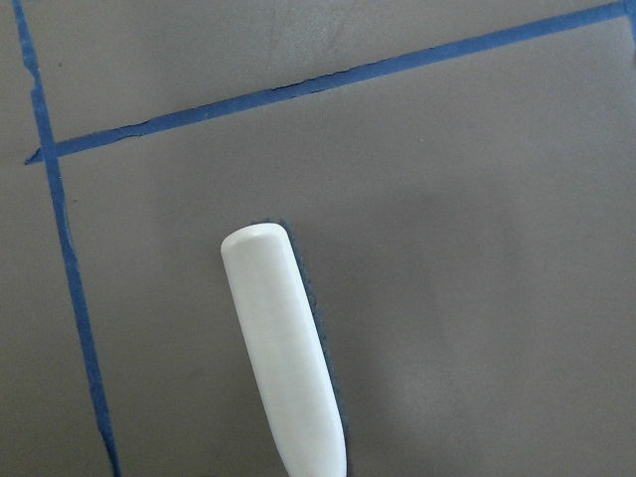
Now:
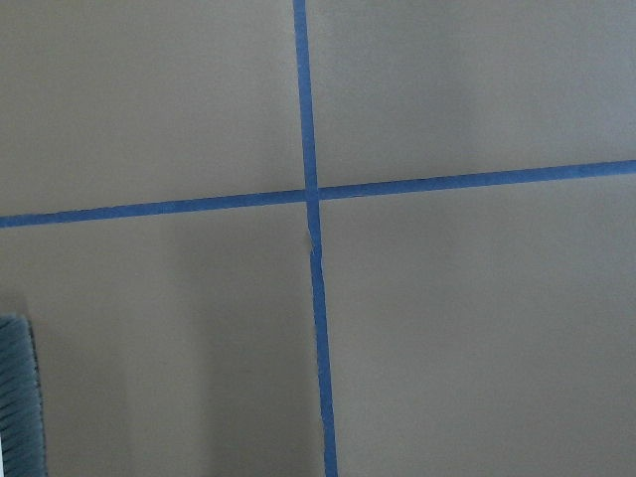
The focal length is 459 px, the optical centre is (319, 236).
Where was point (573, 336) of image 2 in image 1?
out of view
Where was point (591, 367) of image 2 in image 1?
out of view
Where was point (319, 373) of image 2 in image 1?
out of view
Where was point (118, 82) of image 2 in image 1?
out of view
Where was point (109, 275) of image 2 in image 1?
[423, 153]
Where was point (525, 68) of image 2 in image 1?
out of view
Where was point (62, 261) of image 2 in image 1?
[359, 147]
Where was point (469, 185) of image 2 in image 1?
out of view
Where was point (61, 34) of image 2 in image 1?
out of view
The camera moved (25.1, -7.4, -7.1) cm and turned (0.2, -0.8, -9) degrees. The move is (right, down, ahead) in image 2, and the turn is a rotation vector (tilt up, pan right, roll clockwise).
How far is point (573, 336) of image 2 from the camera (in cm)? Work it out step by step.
Same point in image 1: out of view, so can't triangulate
Depth ≈ 34.6 cm
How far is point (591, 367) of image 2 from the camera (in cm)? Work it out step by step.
Same point in image 1: out of view, so can't triangulate
Depth ≈ 34.5 cm
